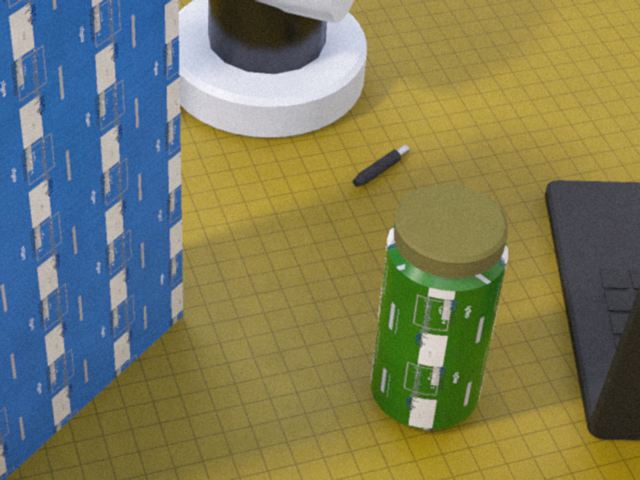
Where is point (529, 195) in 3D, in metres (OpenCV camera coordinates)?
(0.140, -0.030, 1.001)

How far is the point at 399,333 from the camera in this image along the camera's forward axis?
804 mm

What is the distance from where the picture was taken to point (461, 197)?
789 mm

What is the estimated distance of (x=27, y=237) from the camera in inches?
28.59

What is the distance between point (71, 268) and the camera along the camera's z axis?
77.3 centimetres

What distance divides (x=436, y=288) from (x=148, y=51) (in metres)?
0.188

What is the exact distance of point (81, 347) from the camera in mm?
819

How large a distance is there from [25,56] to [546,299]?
40.2cm

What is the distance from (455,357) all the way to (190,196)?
254 millimetres

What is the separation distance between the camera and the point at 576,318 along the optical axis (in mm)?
907

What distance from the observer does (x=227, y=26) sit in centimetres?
100.5

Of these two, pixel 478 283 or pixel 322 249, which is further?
pixel 322 249

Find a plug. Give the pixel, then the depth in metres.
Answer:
(380, 166), 1.002 metres

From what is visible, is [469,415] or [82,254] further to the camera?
[469,415]

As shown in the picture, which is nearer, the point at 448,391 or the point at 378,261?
the point at 448,391

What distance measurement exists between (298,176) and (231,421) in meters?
0.212

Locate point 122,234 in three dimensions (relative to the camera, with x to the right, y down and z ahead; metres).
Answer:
(-0.105, -0.003, 0.801)

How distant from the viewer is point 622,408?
828mm
